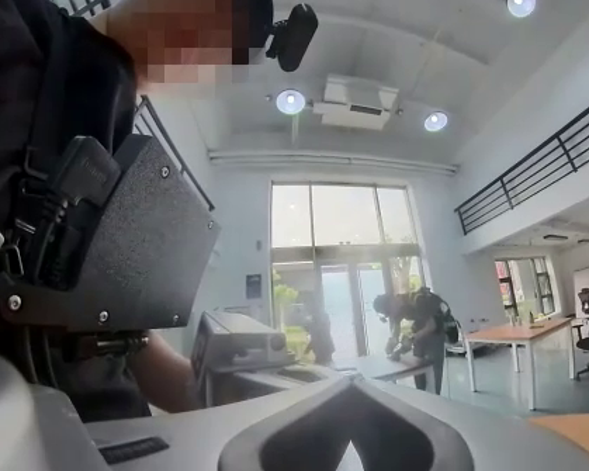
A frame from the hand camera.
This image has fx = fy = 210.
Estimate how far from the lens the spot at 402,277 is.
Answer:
Roughly 571 cm.
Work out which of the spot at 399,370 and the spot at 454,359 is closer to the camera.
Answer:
The spot at 399,370 is nearer.
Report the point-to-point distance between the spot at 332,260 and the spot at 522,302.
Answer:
approx 745 cm
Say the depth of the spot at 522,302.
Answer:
I'd estimate 464 cm.
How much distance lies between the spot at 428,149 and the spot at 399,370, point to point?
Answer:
approx 762 cm
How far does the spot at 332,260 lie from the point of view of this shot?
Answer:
591 cm.
